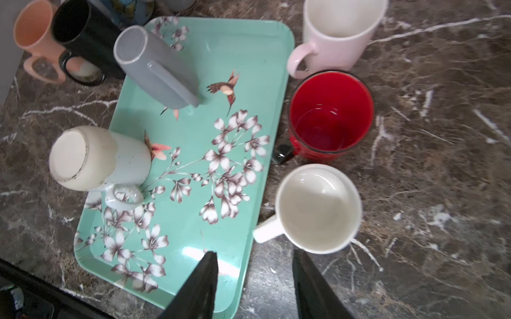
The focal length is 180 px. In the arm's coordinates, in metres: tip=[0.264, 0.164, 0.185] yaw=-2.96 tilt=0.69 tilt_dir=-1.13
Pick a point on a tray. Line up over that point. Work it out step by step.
Tray: at (243, 55)
Spot straight below the gripper: (275, 228)
Offset right in the image ≈ -0.058 m
Offset up in the image ≈ 0.260 m
Image right, in the arm's axes = (cos(yaw), sin(yaw)) = (cos(-2.96), sin(-2.96)) = (-0.984, -0.181)
Image up, in the arm's axes = (-sin(yaw), cos(yaw)) = (0.181, -0.984)
Move = offset right · image right + offset up · image up = -0.058 · (-0.984, -0.181) + 0.260 · (0.181, -0.984) = (0.104, -0.245) m
Goal = tip + move = (0.264, 0.164) + (0.104, -0.245) = (0.368, -0.081) m
Length of the move = √(0.104² + (-0.245)²) = 0.266 m
Already lined up (within 0.02 m)? 0.266 ≥ 0.02, so no
